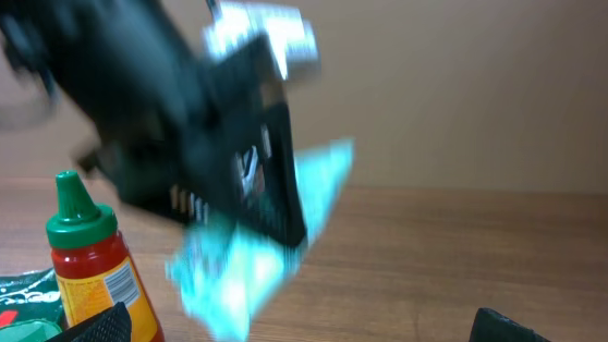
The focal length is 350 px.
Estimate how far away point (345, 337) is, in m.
0.327
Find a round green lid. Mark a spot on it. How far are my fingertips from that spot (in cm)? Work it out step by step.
Where the fingertips would meet: pixel (300, 324), depth ≈ 9.5 cm
Round green lid: pixel (82, 223), depth ≈ 22.0 cm
Ahead = object depth − fingertip depth = 22.0 − 9.5 = 12.5 cm
Right of the fingertips ≈ -13.7 cm
Down from the fingertips ≈ -1.7 cm
Total distance = √(ahead² + right² + down²) = √(12.5² + (-13.7)² + (-1.7)²) = 18.6 cm
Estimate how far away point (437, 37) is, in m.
0.515
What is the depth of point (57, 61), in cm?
13.5
